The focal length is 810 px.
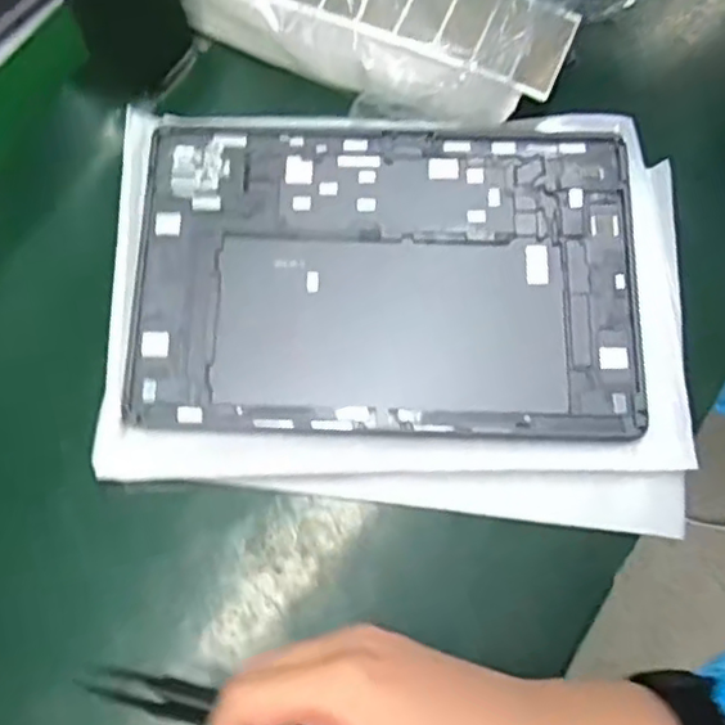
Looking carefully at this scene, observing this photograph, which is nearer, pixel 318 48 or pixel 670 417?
pixel 670 417

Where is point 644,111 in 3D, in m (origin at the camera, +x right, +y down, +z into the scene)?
(0.170, -0.151, 0.487)

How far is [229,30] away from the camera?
1.513 feet

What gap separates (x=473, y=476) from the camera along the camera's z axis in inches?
15.57

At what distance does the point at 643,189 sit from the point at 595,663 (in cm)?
82.1

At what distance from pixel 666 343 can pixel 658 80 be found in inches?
6.75

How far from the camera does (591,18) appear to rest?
499 mm

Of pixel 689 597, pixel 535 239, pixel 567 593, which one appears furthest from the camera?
pixel 689 597

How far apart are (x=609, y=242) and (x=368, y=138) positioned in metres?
0.142

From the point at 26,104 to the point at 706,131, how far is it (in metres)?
0.397

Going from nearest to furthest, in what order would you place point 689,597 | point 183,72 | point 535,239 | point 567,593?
1. point 567,593
2. point 535,239
3. point 183,72
4. point 689,597

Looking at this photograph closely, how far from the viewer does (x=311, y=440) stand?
39.6cm

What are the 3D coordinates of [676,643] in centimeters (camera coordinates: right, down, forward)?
(41.2, 36.9, 107.4)

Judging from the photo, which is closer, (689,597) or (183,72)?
(183,72)

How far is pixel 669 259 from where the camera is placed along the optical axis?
43.5cm

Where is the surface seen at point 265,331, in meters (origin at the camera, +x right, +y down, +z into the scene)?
(-0.050, -0.016, 0.411)

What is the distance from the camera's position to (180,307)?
1.357 feet

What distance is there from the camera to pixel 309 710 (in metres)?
0.281

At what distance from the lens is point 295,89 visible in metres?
0.472

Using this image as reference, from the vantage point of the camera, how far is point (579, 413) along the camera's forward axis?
1.316 feet

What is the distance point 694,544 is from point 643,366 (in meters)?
0.758

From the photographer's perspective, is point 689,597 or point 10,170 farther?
point 689,597

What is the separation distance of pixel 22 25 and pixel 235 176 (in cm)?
18.0
